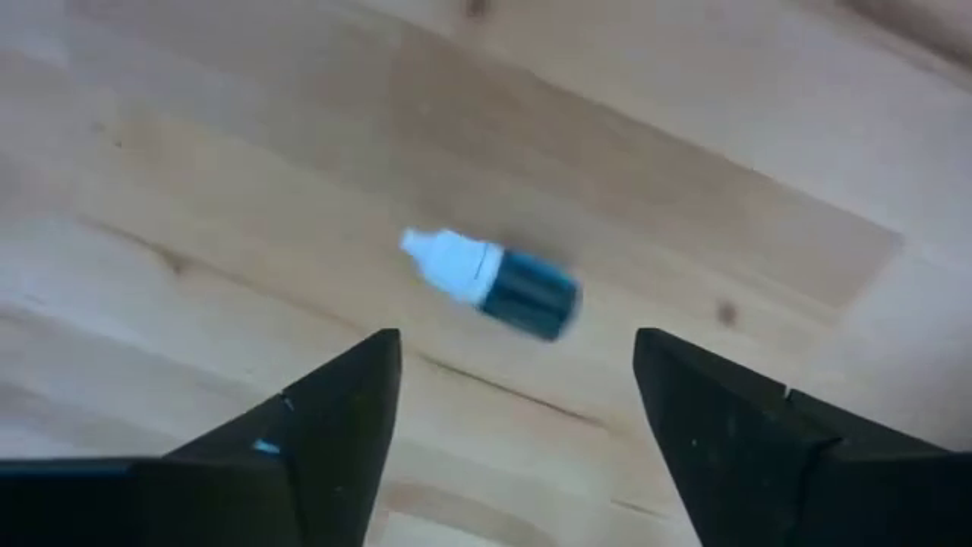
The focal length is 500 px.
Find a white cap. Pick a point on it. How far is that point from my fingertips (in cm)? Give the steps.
Where the fingertips would meet: at (532, 358), depth ~ 10.9 cm
White cap: at (453, 265), depth ~ 13.7 cm
Ahead = object depth - fingertip depth = 13.7 - 10.9 = 2.8 cm
Right of the fingertips ~ -1.9 cm
Down from the fingertips ~ -2.1 cm
Distance = sqrt(ahead**2 + right**2 + down**2) = sqrt(2.8**2 + (-1.9)**2 + (-2.1)**2) = 4.0 cm
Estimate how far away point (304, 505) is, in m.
0.059
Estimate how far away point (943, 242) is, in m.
0.127
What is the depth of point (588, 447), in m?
0.176
